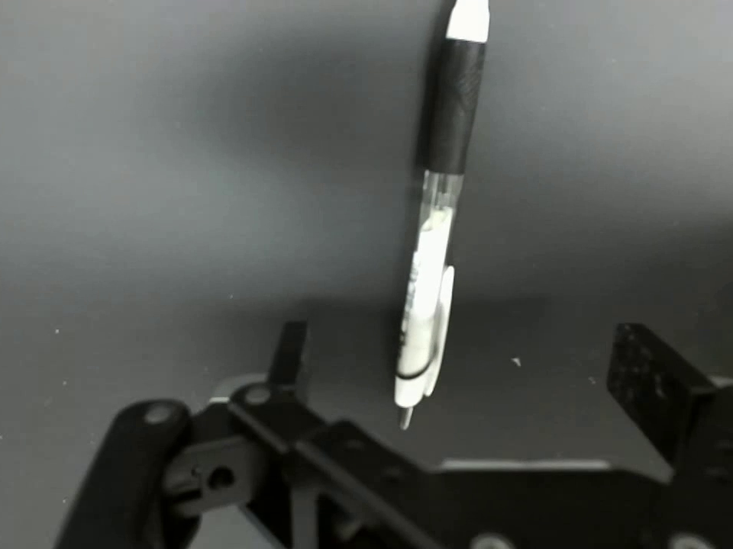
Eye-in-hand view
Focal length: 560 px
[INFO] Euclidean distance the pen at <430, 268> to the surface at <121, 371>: 104 mm
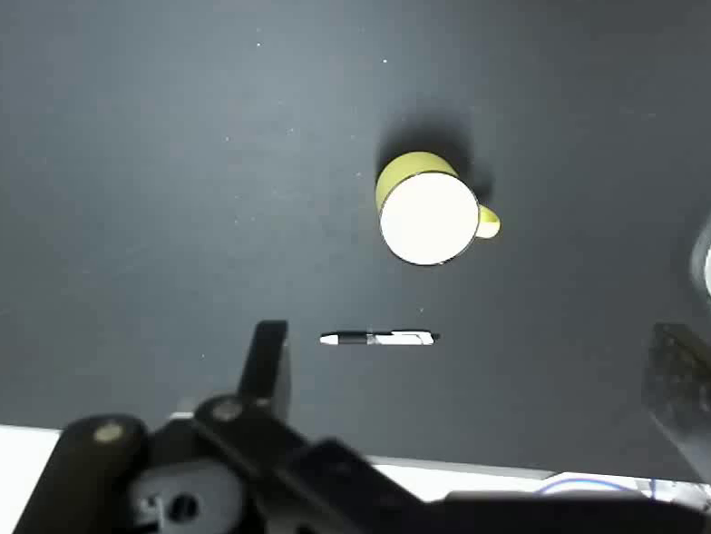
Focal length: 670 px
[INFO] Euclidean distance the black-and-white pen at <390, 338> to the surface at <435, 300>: 69 mm
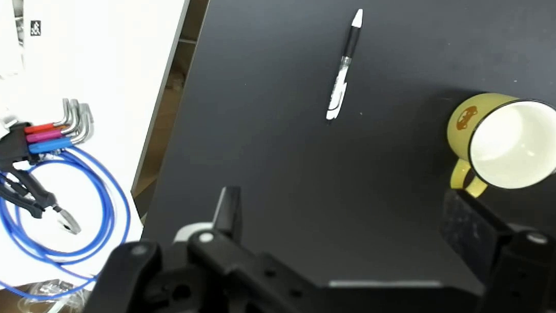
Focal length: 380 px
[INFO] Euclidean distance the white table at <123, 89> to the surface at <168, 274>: 454 mm
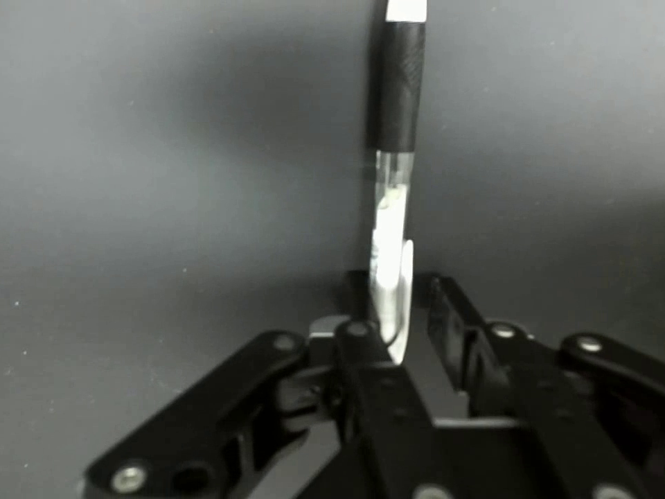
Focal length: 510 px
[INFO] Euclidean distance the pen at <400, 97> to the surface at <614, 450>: 98 mm
